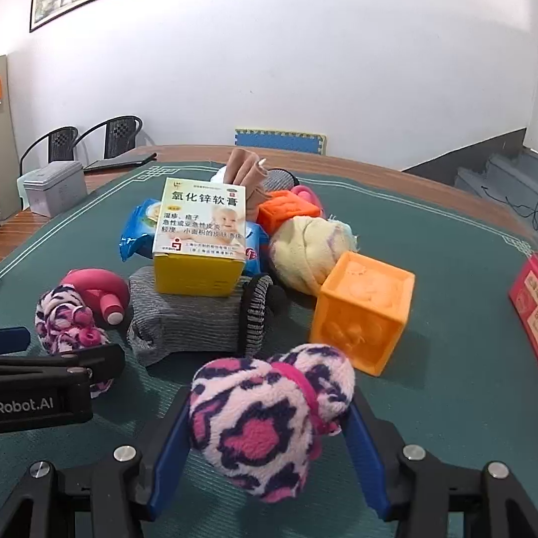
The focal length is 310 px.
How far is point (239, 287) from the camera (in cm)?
17.5
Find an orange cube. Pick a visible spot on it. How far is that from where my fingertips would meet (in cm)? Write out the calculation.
Where the fingertips would meet: at (270, 398), depth ≈ 12.9 cm
Orange cube: at (364, 299), depth ≈ 17.1 cm
Ahead = object depth − fingertip depth = 17.1 − 12.9 = 4.2 cm
Right of the fingertips ≈ 5.5 cm
Down from the fingertips ≈ -4.5 cm
Total distance = √(ahead² + right² + down²) = √(4.2² + 5.5² + (-4.5)²) = 8.3 cm
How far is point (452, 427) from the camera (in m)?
0.162
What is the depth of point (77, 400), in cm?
9.5
